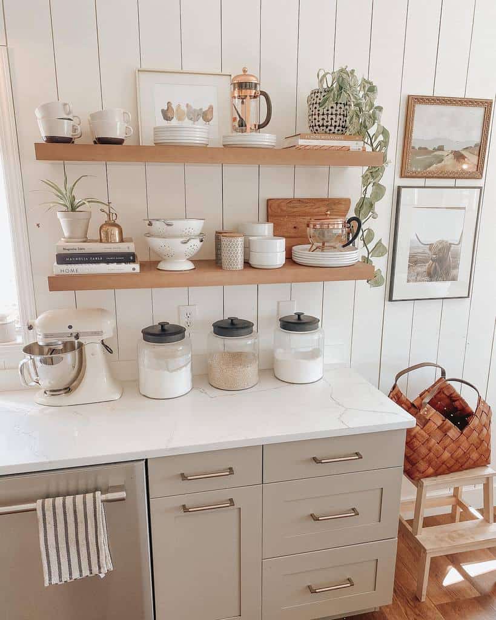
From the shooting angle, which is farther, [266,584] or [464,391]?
[464,391]

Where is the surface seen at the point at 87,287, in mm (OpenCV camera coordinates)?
(-539, -74, 1613)

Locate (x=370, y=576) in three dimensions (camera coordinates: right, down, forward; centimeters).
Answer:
(46, 99, 178)

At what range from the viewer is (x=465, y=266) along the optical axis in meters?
2.20

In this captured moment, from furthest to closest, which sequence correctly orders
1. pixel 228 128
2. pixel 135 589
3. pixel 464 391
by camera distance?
pixel 464 391 → pixel 228 128 → pixel 135 589

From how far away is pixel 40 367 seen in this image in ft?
5.55

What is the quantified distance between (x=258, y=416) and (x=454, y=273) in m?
1.18

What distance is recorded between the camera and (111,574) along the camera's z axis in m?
1.52

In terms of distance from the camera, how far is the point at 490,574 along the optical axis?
211cm

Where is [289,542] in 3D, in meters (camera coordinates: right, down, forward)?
(0.14, 0.80, 1.65)

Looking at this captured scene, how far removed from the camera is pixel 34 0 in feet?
5.32

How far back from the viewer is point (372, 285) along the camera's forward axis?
1979 mm

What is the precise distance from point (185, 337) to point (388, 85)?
130 cm

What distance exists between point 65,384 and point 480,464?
1741 mm

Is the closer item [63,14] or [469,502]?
[63,14]

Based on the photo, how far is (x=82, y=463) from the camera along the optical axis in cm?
143

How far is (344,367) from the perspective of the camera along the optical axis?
2.19m

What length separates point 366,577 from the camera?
5.82 feet

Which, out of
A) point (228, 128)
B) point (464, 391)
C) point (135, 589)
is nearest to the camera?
point (135, 589)

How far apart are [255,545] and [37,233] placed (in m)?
1.36

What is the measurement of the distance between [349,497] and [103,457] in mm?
847

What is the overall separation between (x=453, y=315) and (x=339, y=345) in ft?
1.94

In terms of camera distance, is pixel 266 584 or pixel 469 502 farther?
pixel 469 502
